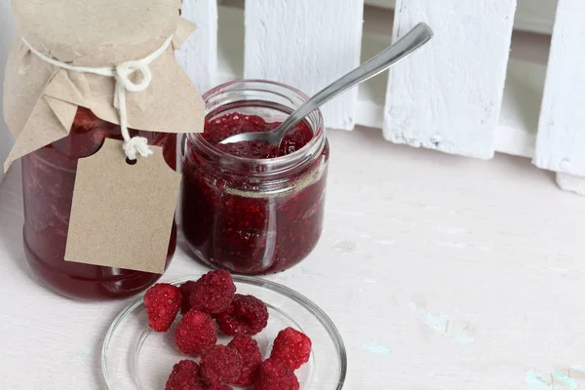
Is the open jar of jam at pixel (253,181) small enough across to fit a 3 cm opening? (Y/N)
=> N.
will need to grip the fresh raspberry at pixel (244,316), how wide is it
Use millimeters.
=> About 20 mm.
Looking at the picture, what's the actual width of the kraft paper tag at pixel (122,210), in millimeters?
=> About 46 mm.
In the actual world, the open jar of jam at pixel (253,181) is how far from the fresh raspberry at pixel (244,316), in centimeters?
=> About 6.3 cm.
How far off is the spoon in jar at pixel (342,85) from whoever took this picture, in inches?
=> About 26.8 in.
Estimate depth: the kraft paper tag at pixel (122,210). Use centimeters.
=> About 63.7 cm.
